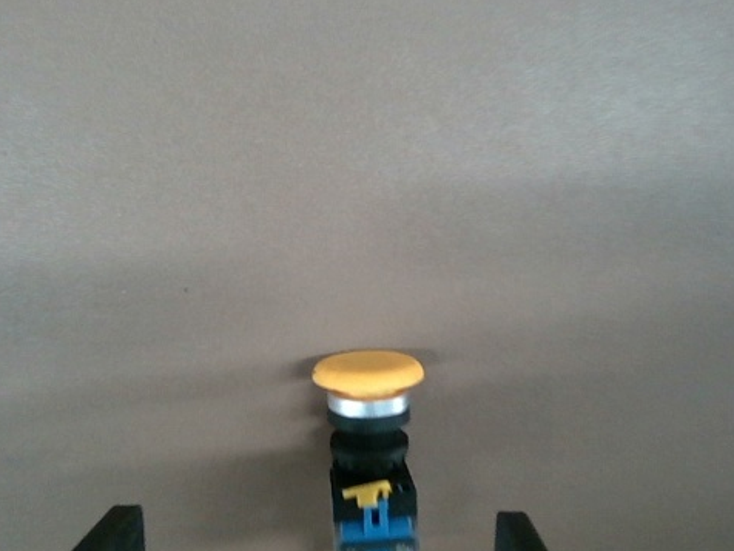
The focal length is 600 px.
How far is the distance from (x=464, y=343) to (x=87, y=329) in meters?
0.138

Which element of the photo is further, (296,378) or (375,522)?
(296,378)

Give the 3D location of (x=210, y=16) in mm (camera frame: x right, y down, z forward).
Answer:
(-52, -86, 203)

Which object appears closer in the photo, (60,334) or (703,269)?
(60,334)

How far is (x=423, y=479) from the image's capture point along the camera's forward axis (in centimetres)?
22.9

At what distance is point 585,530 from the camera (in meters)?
0.238

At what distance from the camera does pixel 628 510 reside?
0.784ft

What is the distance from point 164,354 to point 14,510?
0.273ft

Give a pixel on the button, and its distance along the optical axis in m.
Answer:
[369, 468], 0.194 m

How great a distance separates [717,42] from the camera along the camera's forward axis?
0.725 ft

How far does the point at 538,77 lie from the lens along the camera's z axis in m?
0.216

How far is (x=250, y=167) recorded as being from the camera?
0.210 m

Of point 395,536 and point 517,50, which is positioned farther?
point 517,50

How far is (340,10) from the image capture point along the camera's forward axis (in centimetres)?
20.7

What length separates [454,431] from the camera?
0.228 metres

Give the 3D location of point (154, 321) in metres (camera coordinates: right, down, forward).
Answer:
(-0.076, 0.017, 0.212)

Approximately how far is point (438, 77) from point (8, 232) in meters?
0.158

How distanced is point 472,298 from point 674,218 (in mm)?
82
